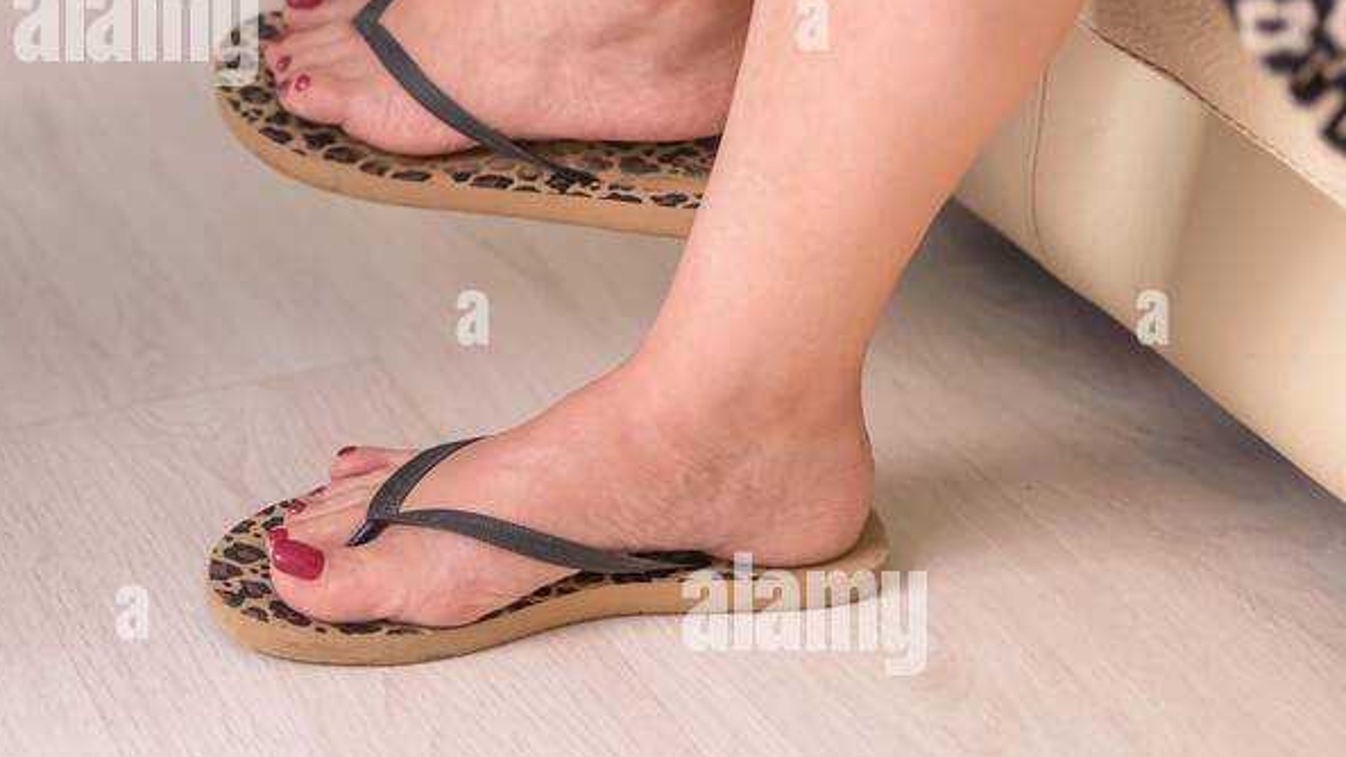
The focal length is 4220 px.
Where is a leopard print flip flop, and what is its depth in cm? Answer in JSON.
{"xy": [531, 613], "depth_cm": 163.3}
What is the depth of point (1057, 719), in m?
1.601
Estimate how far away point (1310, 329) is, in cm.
159.4
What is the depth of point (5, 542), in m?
1.709
